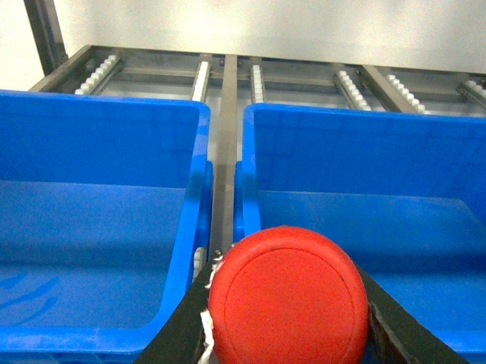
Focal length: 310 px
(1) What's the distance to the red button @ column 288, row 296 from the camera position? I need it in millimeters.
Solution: 68 millimeters
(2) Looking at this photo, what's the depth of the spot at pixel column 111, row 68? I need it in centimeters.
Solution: 90.8 centimeters
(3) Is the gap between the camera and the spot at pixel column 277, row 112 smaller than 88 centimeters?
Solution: yes
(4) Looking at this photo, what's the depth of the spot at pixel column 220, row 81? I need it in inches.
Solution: 38.1 inches
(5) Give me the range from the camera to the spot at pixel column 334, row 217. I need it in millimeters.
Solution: 501 millimeters
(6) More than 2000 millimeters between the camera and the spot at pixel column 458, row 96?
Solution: no
